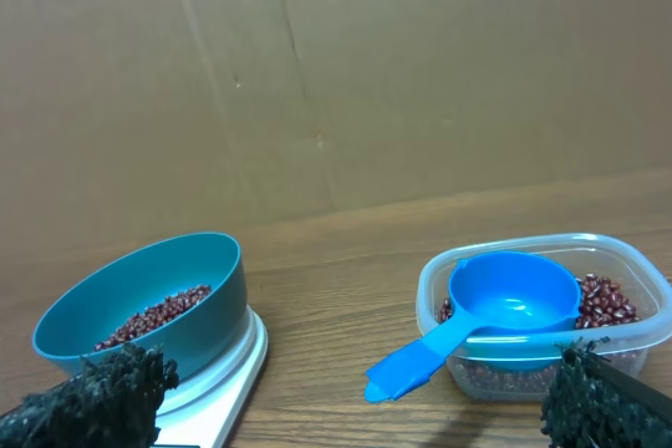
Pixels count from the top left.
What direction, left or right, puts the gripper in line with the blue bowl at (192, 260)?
Left
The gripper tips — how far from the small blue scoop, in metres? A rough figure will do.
0.25 metres
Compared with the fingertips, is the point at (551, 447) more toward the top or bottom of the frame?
Bottom
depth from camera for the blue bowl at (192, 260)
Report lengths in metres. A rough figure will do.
0.42 metres
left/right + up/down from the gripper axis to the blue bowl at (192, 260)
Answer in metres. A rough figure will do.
Left: 0.18 metres; down: 0.14 metres
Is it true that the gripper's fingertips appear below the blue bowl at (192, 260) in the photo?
Yes
